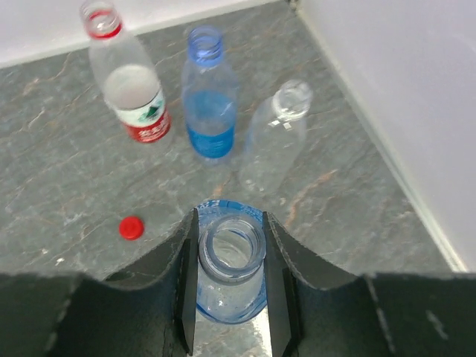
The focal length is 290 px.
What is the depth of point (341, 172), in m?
0.452
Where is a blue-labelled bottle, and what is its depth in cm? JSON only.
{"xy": [209, 78], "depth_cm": 27.7}
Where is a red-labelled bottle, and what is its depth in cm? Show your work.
Location: (128, 81)
Endpoints: (99, 85), (151, 62)
Size in pixels = √((151 − 99)² + (85 − 62)²) = 57 px
Actual size ≈ 6.1 cm
Depth = focal length × actual size ÷ size in pixels = 290 × 6.1 ÷ 57 = 31.0 cm
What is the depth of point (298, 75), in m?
0.515
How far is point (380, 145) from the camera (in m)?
0.475
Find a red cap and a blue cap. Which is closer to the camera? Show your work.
Red cap: at (131, 227), depth ≈ 39.4 cm
Blue cap: at (205, 39), depth ≈ 25.1 cm
Comparison: 25.1 < 39.4
Closer: blue cap
